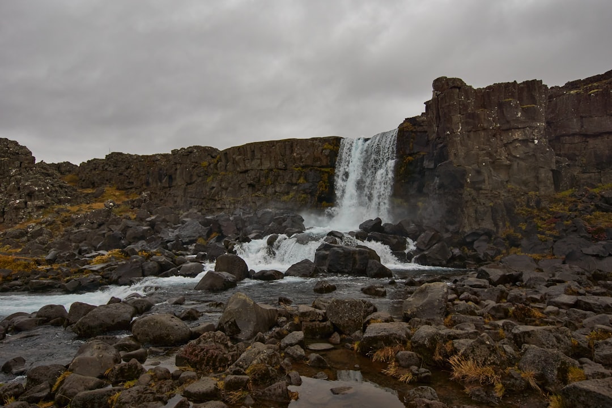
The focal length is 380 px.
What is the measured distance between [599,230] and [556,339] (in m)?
25.9

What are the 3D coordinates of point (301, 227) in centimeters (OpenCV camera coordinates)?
(-49, 237, 3862)

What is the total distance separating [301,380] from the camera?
8438mm

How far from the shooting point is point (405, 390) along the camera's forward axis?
7.91 m

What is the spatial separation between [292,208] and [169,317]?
42630mm

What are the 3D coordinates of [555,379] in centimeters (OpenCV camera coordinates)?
(477, 335, 731)

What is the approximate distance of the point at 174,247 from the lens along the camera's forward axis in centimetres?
3409

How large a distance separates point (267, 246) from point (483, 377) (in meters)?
25.3

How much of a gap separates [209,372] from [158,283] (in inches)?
597

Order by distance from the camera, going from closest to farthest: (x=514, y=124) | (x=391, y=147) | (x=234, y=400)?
1. (x=234, y=400)
2. (x=514, y=124)
3. (x=391, y=147)

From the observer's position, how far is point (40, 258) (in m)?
30.1

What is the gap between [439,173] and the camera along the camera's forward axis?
127 feet

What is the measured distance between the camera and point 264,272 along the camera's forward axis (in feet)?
78.5

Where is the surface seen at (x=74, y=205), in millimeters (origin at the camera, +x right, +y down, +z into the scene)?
(-34767, 213, 57469)

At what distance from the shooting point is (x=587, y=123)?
4150cm

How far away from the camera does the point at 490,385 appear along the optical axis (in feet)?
25.3

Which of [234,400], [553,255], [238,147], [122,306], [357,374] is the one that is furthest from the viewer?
[238,147]

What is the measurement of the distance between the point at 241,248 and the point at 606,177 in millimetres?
37438

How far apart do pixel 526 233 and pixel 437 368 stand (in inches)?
1144

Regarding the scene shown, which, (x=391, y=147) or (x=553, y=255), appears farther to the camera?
(x=391, y=147)

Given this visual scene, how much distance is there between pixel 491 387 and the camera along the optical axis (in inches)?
299

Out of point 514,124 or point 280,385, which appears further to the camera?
point 514,124

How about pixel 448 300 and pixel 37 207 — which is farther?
pixel 37 207
